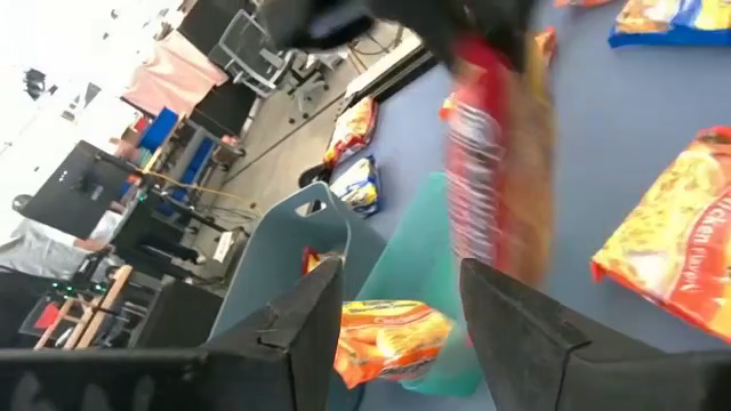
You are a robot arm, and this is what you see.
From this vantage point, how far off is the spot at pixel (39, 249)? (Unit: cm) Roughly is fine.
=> about 352 centimetres
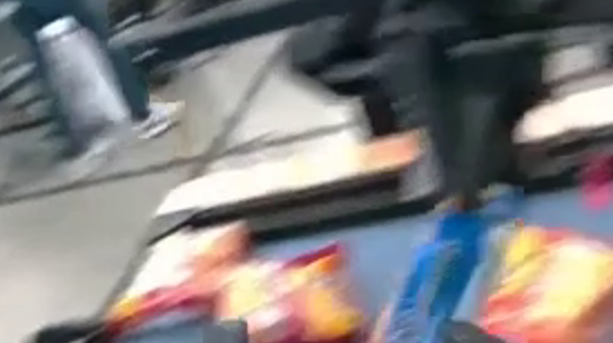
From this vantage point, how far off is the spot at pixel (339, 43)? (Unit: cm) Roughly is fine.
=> about 37 centimetres
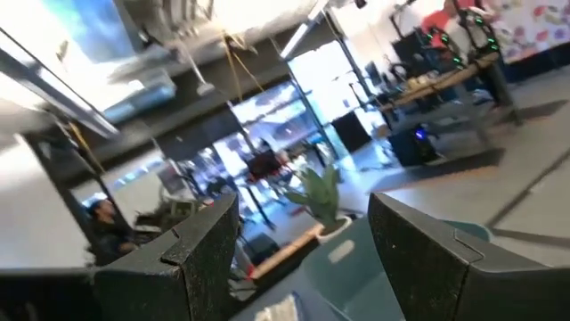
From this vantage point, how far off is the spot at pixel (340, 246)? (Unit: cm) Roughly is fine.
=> about 54 centimetres
